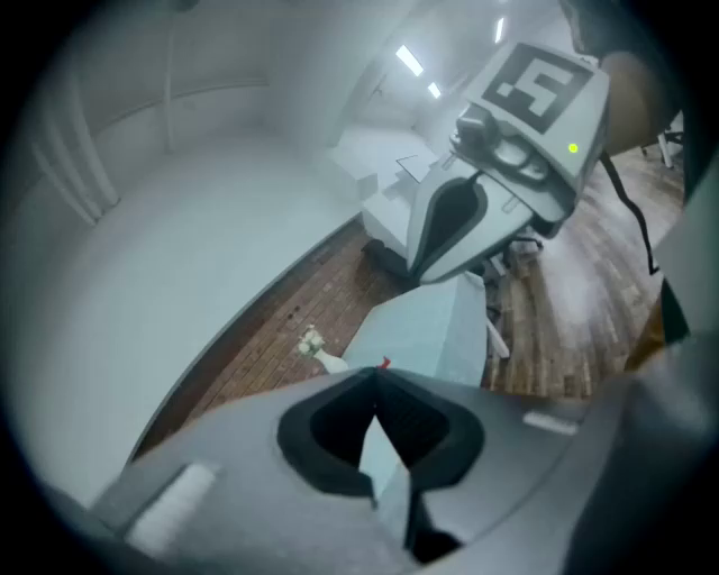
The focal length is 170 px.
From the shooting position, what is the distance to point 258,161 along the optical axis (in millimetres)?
1171

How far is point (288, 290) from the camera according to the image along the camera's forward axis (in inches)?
44.29

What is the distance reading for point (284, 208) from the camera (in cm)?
116.5

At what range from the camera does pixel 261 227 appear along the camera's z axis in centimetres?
102.1

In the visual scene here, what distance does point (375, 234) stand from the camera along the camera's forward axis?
1.71 metres

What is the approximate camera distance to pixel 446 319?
0.60 meters

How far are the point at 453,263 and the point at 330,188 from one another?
1.71 metres

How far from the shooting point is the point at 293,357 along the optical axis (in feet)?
3.25

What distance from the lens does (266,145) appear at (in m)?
1.27

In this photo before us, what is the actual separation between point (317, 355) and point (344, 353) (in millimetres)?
320

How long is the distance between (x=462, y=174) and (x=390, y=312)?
97.9 cm

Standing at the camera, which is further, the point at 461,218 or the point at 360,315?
the point at 360,315

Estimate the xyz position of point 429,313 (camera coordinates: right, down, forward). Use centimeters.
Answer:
(27.5, 12.7, 70.8)

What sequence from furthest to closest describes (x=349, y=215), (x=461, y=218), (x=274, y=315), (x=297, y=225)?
(x=349, y=215)
(x=297, y=225)
(x=274, y=315)
(x=461, y=218)

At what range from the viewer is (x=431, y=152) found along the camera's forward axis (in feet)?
12.56

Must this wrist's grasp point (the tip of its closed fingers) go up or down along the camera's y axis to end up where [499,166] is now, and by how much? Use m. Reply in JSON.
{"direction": "up", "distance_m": 0.133}

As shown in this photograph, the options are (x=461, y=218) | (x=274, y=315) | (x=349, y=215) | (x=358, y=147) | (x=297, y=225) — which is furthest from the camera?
(x=358, y=147)

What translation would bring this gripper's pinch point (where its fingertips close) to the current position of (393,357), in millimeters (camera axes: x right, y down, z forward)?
(107, 256, 571)

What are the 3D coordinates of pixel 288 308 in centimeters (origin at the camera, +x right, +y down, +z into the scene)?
(-53.2, 16.0, 108.4)

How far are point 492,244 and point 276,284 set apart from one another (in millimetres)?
1223

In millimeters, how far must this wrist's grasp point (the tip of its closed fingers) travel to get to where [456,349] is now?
573

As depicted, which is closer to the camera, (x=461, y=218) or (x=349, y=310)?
(x=461, y=218)

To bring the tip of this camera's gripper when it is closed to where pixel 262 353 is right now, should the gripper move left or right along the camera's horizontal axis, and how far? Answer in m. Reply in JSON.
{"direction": "left", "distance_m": 0.646}

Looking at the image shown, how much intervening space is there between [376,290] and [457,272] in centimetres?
140.1

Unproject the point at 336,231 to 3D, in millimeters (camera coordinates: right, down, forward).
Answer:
(-259, -457, 1412)

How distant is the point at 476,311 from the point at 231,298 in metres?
1.29

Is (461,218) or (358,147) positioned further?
(358,147)
